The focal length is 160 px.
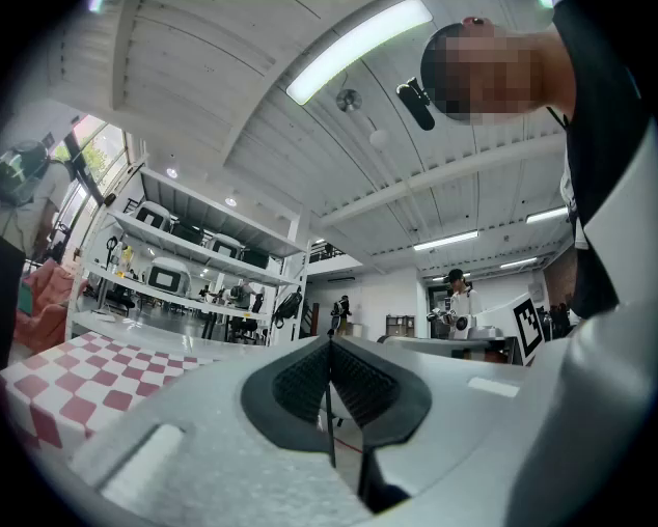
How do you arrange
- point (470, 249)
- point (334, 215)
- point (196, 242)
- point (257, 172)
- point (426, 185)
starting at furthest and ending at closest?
point (470, 249)
point (334, 215)
point (257, 172)
point (426, 185)
point (196, 242)

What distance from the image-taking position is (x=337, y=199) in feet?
8.806

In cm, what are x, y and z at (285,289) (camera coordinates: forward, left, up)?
(221.8, 62.6, -38.7)

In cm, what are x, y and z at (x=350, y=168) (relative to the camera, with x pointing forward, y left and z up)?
(204.7, -30.8, 137.8)

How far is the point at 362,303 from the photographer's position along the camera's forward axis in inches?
213.18

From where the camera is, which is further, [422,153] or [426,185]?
[426,185]

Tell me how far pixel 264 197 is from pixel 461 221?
12.869ft

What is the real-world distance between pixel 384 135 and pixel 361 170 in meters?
0.806

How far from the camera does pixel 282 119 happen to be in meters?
1.409

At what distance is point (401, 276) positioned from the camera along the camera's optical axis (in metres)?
5.049

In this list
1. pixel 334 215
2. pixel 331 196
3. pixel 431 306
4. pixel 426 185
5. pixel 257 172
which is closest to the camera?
pixel 426 185

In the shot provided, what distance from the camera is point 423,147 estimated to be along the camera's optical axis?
61.15 inches

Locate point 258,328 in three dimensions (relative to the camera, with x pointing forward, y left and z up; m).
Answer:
(3.909, 1.911, -1.782)

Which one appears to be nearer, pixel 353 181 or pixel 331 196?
pixel 353 181

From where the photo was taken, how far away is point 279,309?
5.329 ft

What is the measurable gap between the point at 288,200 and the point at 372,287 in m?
4.112

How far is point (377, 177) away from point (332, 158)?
738mm

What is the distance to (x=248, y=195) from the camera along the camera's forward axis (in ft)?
7.403

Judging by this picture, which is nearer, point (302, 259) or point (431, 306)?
point (302, 259)

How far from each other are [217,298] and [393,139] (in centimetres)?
691.9

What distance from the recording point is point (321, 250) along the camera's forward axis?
6298 millimetres

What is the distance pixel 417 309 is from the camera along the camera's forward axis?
4.454m

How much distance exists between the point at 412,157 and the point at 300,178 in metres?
1.691
